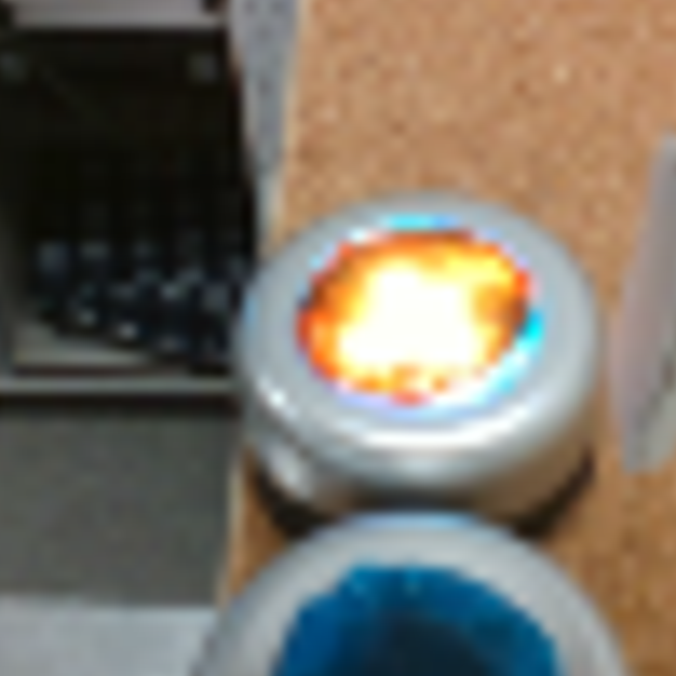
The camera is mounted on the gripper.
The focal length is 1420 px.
### If you measured from the camera, would the surface at (141, 344) or the red led light at (439, 331) be closer?
red led light at (439, 331)

### Give me the depth of the surface at (223, 223). I need it in m.
1.79

### What's the distance from my viewpoint to the surface at (74, 182), in m?
1.85

### Which one is less deep in the scene, the surface at (223, 466) or the surface at (669, 561)?
surface at (669, 561)

### Roughly how far is the red led light at (439, 331) from the surface at (223, 466) in the actual scene, in m?
1.49

